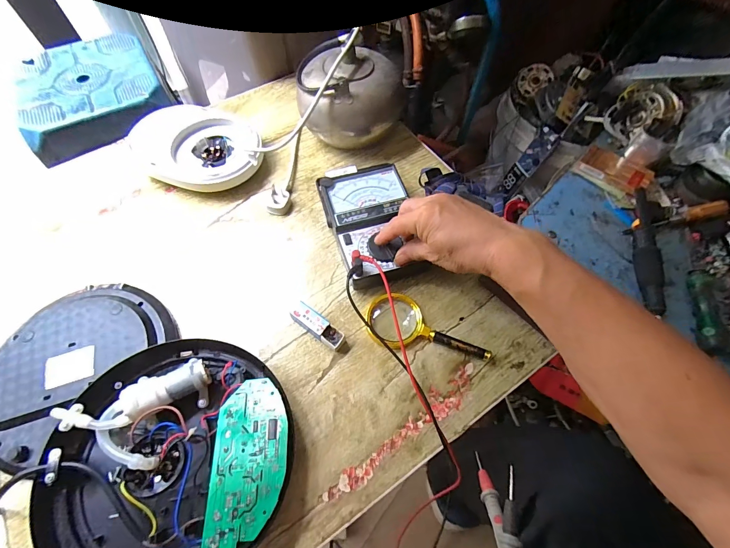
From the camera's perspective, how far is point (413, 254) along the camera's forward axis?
1.314 ft

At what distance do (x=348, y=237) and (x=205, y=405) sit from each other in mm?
251

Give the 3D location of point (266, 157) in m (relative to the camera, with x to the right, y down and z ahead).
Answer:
(-0.164, -0.195, 0.571)

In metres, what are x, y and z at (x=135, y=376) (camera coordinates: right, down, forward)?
(-0.242, 0.107, 0.360)

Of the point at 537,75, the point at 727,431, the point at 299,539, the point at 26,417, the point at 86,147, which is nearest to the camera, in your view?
the point at 727,431

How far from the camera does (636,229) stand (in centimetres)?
48.9

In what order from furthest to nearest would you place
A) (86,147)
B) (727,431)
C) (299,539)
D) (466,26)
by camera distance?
(86,147) → (466,26) → (299,539) → (727,431)

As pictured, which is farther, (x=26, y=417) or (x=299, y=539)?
(x=26, y=417)

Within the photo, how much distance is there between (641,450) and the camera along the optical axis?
0.26 meters

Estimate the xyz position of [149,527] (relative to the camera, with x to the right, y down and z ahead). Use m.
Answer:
(-0.192, 0.226, 0.305)

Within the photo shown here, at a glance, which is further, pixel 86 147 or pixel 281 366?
pixel 86 147

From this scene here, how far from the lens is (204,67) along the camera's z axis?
0.91 meters

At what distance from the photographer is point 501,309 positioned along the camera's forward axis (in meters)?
0.43

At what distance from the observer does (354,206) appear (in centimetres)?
46.6

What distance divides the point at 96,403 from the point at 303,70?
509 mm

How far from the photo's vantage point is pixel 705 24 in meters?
0.57

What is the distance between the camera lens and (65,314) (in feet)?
1.36

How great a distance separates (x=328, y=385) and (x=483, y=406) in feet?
0.58

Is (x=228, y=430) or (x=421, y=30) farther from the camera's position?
(x=421, y=30)

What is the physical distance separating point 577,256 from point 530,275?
0.25 metres

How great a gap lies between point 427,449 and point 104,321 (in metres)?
0.40

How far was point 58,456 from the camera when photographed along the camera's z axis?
305 millimetres

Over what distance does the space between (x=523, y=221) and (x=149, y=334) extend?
1.728 ft
